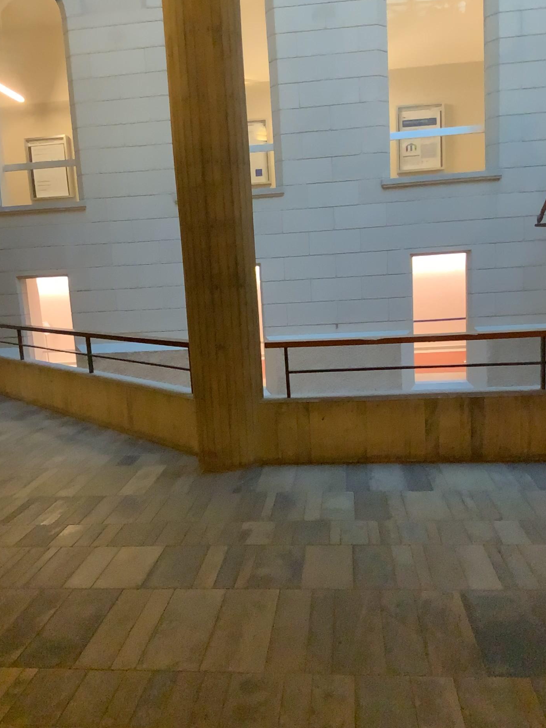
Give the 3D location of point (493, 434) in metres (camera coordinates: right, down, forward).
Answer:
(1.60, 0.51, 4.54)

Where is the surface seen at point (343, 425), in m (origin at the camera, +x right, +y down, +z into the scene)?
(0.53, 0.46, 4.65)

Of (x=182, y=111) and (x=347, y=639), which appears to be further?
(x=182, y=111)

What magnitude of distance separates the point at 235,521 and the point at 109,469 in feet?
4.91

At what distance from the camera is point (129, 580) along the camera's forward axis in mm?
3089

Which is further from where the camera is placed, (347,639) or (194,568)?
(194,568)

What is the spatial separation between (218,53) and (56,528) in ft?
10.8

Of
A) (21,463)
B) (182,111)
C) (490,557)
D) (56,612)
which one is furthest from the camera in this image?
(21,463)

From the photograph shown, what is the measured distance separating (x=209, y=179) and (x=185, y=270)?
2.14ft

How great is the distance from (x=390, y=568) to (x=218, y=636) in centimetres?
93

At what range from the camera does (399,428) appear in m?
4.62

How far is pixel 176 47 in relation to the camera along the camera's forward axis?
417 centimetres

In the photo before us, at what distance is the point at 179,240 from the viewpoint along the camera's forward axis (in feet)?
14.5

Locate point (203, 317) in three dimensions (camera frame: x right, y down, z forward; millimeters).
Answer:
(-505, -339, 4502)

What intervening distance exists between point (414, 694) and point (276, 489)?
6.90ft

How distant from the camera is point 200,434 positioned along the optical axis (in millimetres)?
4737

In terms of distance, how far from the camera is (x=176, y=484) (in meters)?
4.44

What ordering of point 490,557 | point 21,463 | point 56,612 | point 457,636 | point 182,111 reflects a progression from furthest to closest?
point 21,463 > point 182,111 > point 490,557 > point 56,612 > point 457,636

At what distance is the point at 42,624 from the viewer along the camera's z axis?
9.01 feet

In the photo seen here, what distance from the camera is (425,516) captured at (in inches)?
143

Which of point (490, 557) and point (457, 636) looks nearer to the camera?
point (457, 636)

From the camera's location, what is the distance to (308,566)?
3117 mm

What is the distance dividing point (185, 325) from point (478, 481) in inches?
90.8
